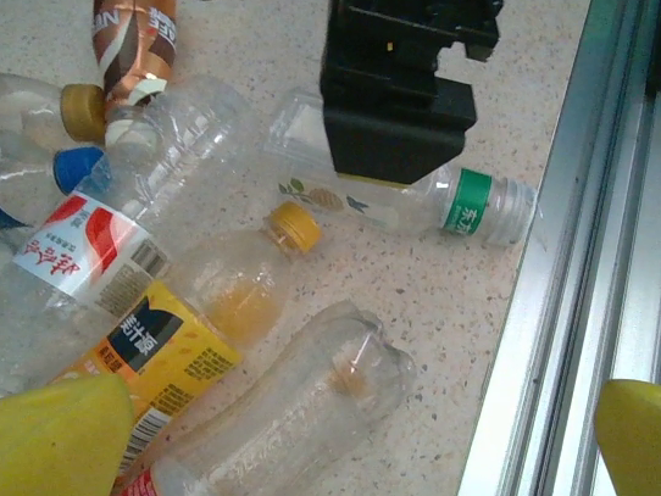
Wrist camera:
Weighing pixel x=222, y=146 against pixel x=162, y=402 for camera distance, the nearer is pixel x=162, y=402.
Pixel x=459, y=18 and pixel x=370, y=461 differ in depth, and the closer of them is pixel x=459, y=18.
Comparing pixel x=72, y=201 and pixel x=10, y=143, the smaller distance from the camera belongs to pixel x=72, y=201.
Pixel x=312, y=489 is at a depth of 24.9 centimetres.
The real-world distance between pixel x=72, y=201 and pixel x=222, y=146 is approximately 8.9 centimetres.
